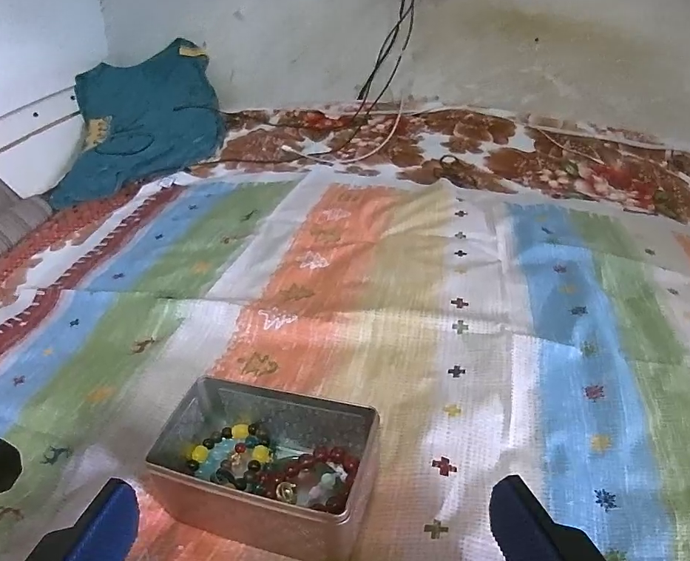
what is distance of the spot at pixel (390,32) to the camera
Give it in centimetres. 100.2 cm
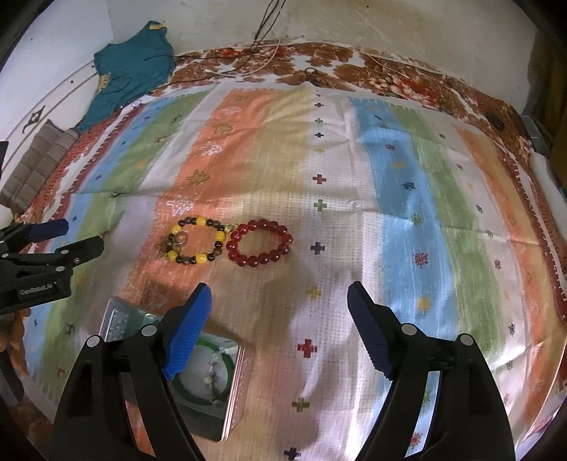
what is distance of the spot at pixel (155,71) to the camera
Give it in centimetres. 55.4 cm
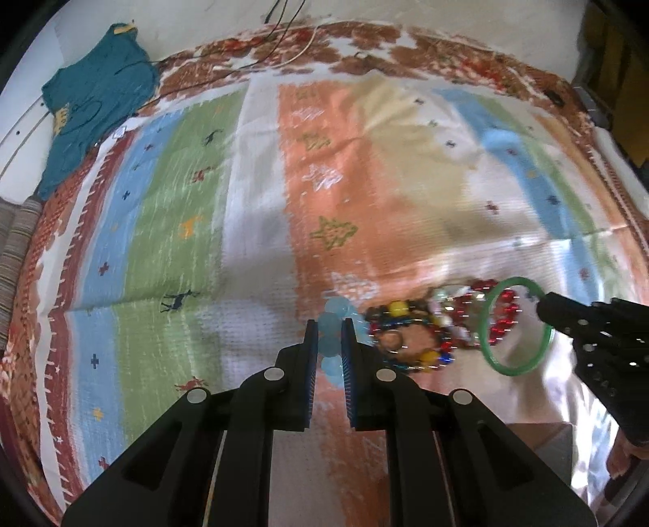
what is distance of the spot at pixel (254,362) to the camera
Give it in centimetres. 16.9 cm
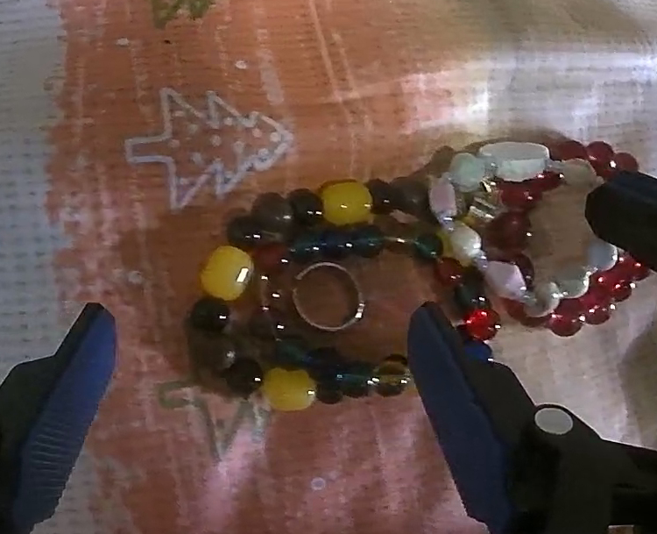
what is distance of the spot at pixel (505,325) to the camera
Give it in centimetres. 16.2 cm
